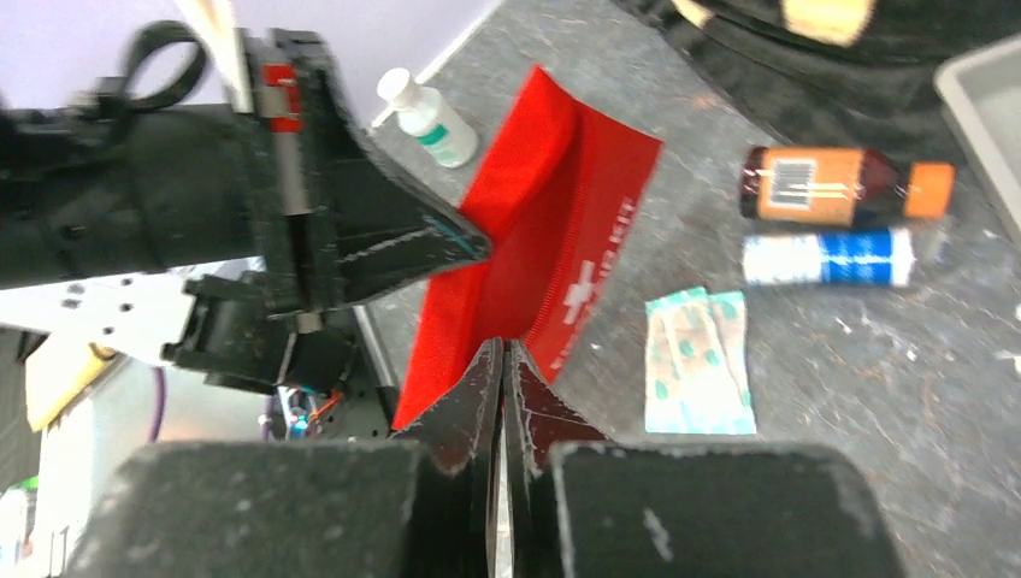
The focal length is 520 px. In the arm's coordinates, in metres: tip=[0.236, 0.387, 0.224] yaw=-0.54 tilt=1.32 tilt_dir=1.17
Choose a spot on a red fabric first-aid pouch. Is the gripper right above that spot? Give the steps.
Red fabric first-aid pouch: at (554, 193)
Going straight down, the gripper lands at: (671, 435)
Error right in the picture ≈ -0.012 m
Error up in the picture ≈ 0.099 m
Picture right, in the arm's axes = (cos(yaw), sin(yaw)) = (cos(-0.54), sin(-0.54)) = (0.858, -0.514)
Picture up, in the arm's axes = (-sin(yaw), cos(yaw)) = (0.514, 0.858)
Move = error right · picture right + error up · picture up = -0.012 · (0.858, -0.514) + 0.099 · (0.514, 0.858) = (0.041, 0.091) m
Goal = tip + move = (0.236, 0.387) + (0.041, 0.091) = (0.277, 0.478) m
Distance to move = √(0.041² + 0.091²) = 0.100 m
Lined up (within 0.02 m)? 0.100 ≥ 0.02, so no
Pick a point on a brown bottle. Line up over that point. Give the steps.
Brown bottle: at (842, 187)
Going straight down, the gripper lands at: (671, 435)
Error right in the picture ≈ 0.116 m
Error up in the picture ≈ 0.117 m
Picture right, in the arm's axes = (cos(yaw), sin(yaw)) = (cos(-0.54), sin(-0.54)) = (0.858, -0.514)
Picture up, in the arm's axes = (-sin(yaw), cos(yaw)) = (0.514, 0.858)
Move = error right · picture right + error up · picture up = 0.116 · (0.858, -0.514) + 0.117 · (0.514, 0.858) = (0.160, 0.041) m
Goal = tip + move = (0.236, 0.387) + (0.160, 0.041) = (0.396, 0.428) m
Distance to move = √(0.160² + 0.041²) = 0.165 m
Lined up before the move (within 0.02 m)? 0.165 ≥ 0.02, so no
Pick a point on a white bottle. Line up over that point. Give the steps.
White bottle: at (430, 121)
Going straight down, the gripper lands at: (671, 435)
Error right in the picture ≈ -0.156 m
Error up in the picture ≈ 0.264 m
Picture right, in the arm's axes = (cos(yaw), sin(yaw)) = (cos(-0.54), sin(-0.54)) = (0.858, -0.514)
Picture up, in the arm's axes = (-sin(yaw), cos(yaw)) = (0.514, 0.858)
Move = error right · picture right + error up · picture up = -0.156 · (0.858, -0.514) + 0.264 · (0.514, 0.858) = (0.002, 0.307) m
Goal = tip + move = (0.236, 0.387) + (0.002, 0.307) = (0.238, 0.694) m
Distance to move = √(0.002² + 0.307²) = 0.307 m
Lined up before the move (within 0.02 m)? 0.307 ≥ 0.02, so no
